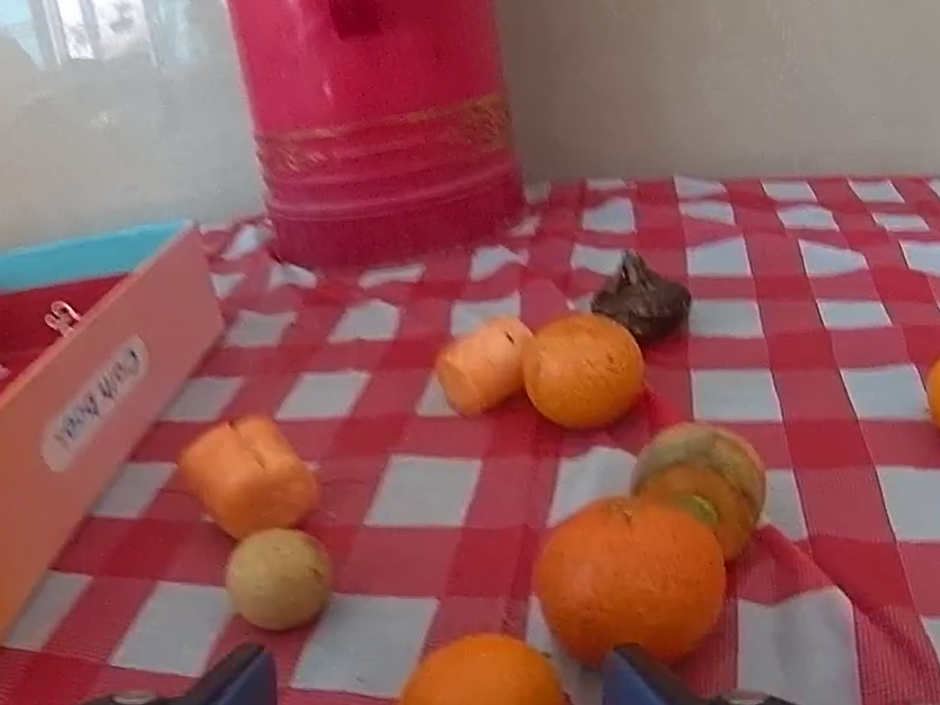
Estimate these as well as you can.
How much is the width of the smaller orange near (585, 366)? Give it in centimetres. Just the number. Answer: 3.8
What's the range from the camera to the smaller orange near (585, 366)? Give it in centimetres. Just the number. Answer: 25.4
